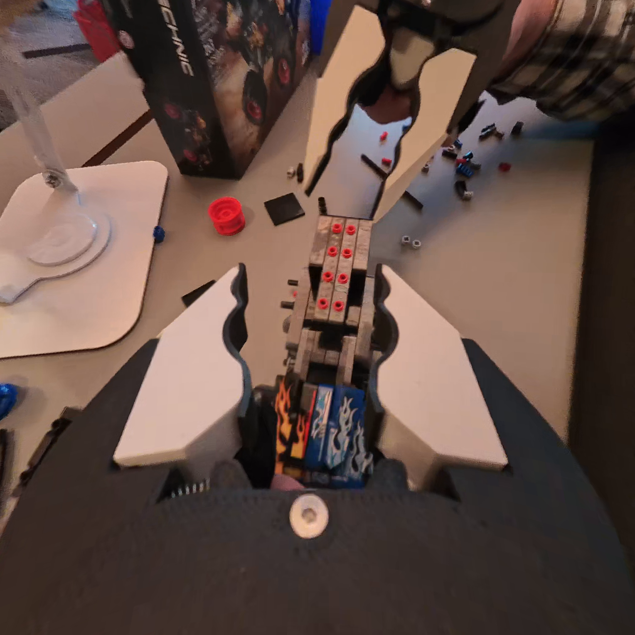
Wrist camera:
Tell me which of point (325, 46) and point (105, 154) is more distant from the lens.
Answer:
Point (105, 154)
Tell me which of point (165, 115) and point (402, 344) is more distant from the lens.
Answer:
Point (165, 115)
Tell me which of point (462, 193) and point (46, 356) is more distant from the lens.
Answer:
Point (462, 193)
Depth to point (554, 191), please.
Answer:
Roughly 30.1 cm
